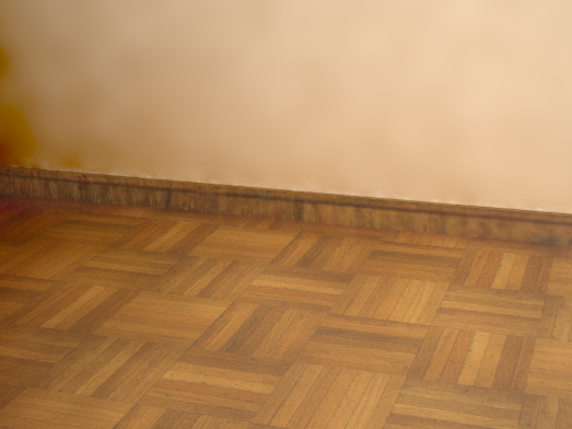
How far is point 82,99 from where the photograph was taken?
3311 mm

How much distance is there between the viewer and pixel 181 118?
3.21m

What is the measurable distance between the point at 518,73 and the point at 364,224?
69 centimetres

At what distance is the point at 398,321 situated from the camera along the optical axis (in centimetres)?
247

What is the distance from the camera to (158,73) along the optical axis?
318 cm

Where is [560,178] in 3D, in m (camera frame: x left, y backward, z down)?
(-0.81, -2.84, -0.10)

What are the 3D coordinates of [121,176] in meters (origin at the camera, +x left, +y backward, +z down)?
(0.55, -3.35, -0.13)

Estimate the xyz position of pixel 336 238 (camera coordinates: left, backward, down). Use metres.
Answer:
(-0.16, -3.02, 0.07)

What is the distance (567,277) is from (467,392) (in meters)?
0.69

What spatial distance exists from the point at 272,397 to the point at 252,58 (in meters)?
1.26

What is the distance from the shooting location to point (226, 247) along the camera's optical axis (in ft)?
9.75

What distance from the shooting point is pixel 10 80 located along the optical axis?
339cm

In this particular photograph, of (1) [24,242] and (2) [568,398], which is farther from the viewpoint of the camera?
(1) [24,242]

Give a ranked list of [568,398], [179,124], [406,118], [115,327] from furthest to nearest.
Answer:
1. [179,124]
2. [406,118]
3. [115,327]
4. [568,398]

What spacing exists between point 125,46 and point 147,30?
101mm

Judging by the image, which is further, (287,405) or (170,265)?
(170,265)

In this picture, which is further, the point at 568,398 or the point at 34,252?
the point at 34,252

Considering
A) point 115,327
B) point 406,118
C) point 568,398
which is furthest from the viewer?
point 406,118

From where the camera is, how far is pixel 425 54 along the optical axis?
2.86 metres

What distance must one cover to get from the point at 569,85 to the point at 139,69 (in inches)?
54.7

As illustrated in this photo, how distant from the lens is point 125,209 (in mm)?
3328

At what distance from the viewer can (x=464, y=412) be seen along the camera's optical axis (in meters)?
2.06

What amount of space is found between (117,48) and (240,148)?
20.8 inches
